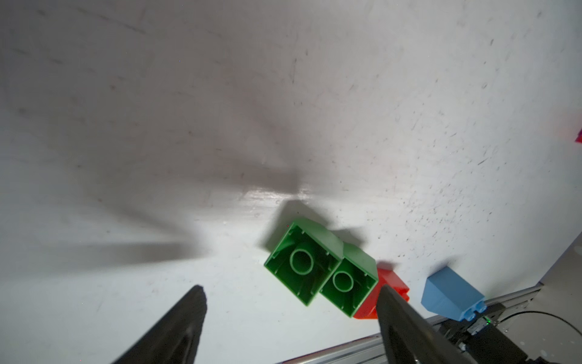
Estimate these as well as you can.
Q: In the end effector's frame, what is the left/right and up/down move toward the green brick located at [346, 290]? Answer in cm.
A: Right 3.8cm / down 3.3cm.
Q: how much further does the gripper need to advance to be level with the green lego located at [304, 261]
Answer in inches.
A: ~0.9in.
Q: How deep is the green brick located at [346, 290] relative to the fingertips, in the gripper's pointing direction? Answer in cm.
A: ~2.7cm.
